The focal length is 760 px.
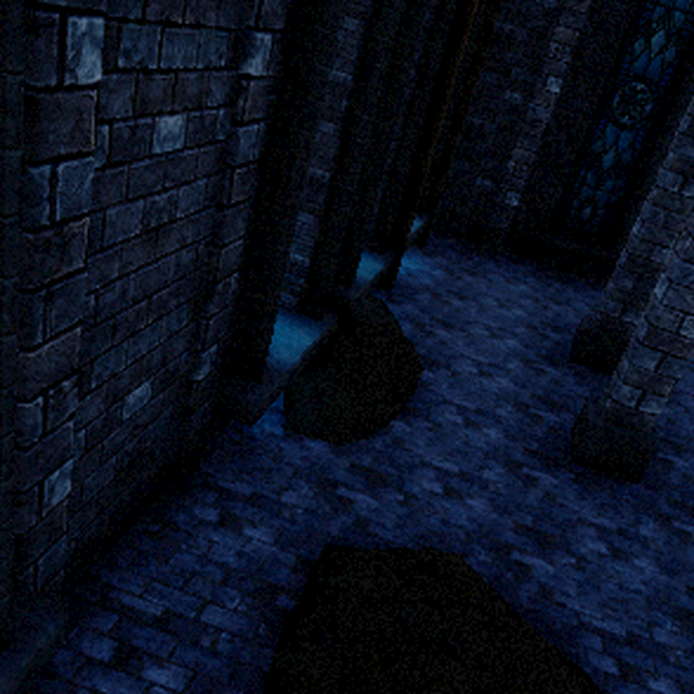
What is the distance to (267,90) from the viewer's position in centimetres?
492

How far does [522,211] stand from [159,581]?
39.6 feet

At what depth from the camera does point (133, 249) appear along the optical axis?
391cm

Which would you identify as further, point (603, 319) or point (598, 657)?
point (603, 319)

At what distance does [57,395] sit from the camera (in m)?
3.42

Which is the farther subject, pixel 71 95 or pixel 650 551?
pixel 650 551

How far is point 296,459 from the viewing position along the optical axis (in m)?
6.37

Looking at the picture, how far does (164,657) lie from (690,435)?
7327 millimetres

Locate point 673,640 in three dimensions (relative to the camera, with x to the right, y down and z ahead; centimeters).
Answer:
(244, 222, 536)

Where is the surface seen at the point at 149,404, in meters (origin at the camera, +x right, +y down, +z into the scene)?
(-1.23, 0.40, 4.71)

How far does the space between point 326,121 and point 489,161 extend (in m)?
8.42

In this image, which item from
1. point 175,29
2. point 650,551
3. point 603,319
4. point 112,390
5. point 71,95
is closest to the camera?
point 71,95

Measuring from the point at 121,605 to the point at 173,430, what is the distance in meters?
1.35

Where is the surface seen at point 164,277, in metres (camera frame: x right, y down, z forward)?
(-1.03, -0.35, 4.37)

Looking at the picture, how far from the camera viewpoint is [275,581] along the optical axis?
4868mm

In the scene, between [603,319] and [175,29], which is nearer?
[175,29]

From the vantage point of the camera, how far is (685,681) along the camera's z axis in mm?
4977

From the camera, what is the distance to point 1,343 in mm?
2552

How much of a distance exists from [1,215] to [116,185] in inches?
48.2

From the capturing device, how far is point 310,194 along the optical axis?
719cm

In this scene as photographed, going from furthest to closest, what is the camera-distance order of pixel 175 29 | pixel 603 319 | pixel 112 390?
pixel 603 319
pixel 112 390
pixel 175 29

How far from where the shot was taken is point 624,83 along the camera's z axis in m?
14.3

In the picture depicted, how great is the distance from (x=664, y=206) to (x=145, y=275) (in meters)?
7.55
